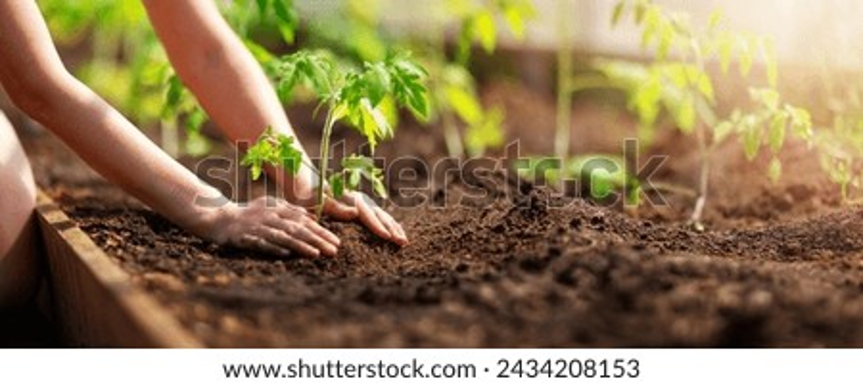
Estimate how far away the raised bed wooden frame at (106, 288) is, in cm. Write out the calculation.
Endpoints: (38, 194), (197, 348)
True size ≈ 34.2 cm
Size in pixels = sqrt((197 - 38)^2 + (348 - 194)^2) = 221 px
Focal length ≈ 1210 px
Distance from the camera = focal length * true size / size in pixels = 1210 * 34.2 / 221 = 187.2 cm
